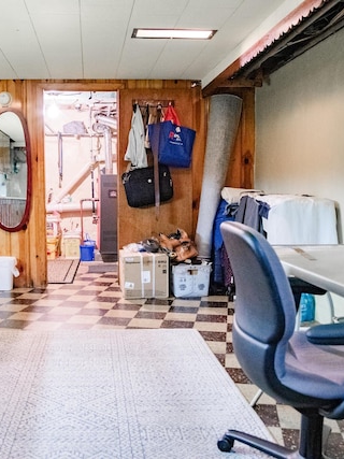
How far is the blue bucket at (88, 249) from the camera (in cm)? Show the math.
Edges: (88, 239), (88, 261)
Actual size ≈ 33.7 cm
Size in pixels = 261 − 239 = 22 px
Focal length ≈ 470 px
Depth = focal length × actual size ÷ size in pixels = 470 × 33.7 ÷ 22 = 720.0 cm
